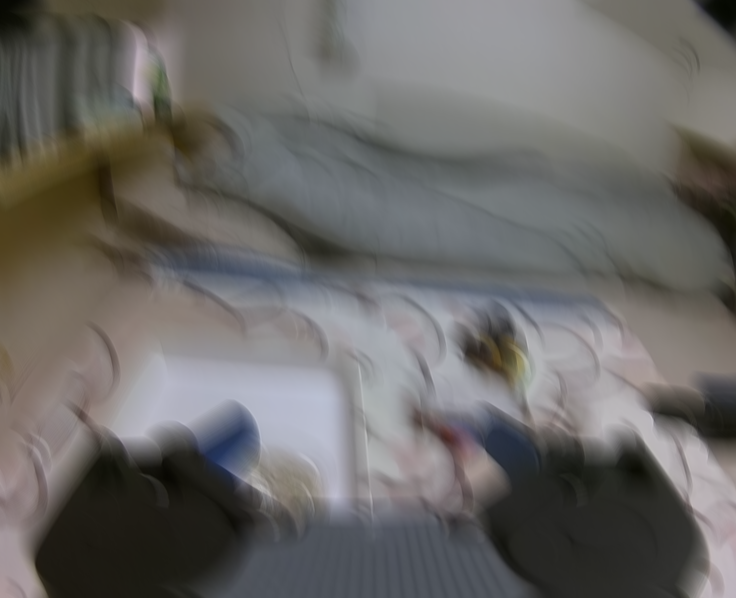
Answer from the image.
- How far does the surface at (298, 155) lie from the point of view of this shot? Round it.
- 0.68 meters
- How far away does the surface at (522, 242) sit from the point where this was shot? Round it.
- 0.72 meters
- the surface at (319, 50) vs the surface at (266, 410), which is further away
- The surface at (319, 50)
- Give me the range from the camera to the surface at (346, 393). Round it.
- 0.43 meters
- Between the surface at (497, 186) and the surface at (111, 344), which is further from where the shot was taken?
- The surface at (497, 186)
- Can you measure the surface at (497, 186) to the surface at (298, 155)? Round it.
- 0.52 meters
